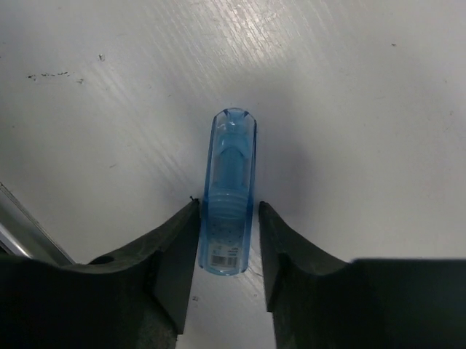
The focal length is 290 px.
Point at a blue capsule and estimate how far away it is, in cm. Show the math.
Pixel: (229, 167)
Edge pixels: (222, 275), (234, 108)
Apparent span = sqrt((234 - 222)**2 + (275 - 108)**2) = 167 px
True span ~ 8.3 cm
Depth = focal length * true span / apparent span = 290 * 8.3 / 167 = 14.4 cm
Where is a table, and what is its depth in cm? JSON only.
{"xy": [349, 109], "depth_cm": 13.2}
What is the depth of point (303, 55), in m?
0.126
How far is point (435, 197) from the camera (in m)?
0.142
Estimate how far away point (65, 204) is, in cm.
15.3
